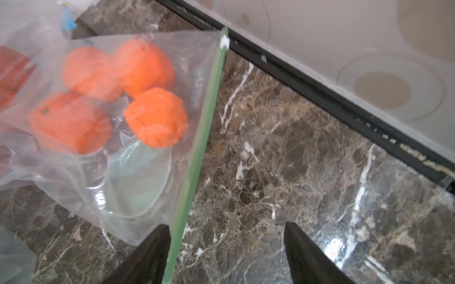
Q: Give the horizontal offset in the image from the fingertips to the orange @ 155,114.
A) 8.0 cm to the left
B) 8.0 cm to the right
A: A
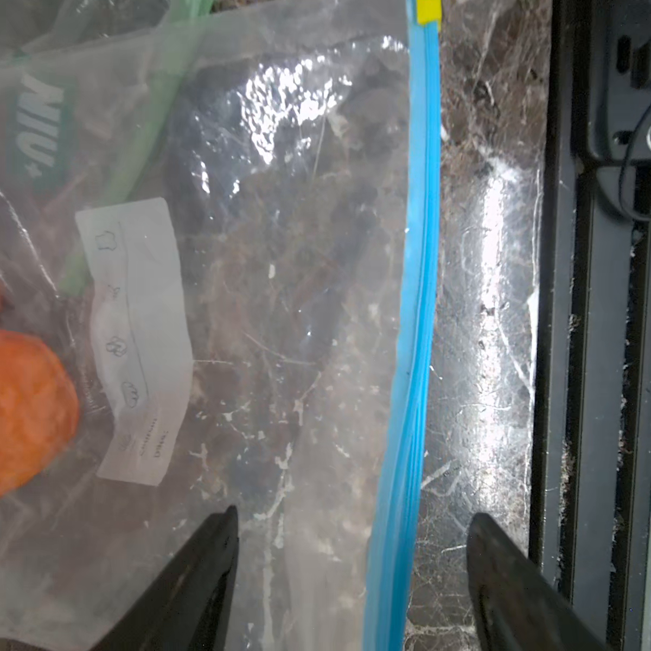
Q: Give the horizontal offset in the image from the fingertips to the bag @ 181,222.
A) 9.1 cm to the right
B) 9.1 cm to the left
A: B
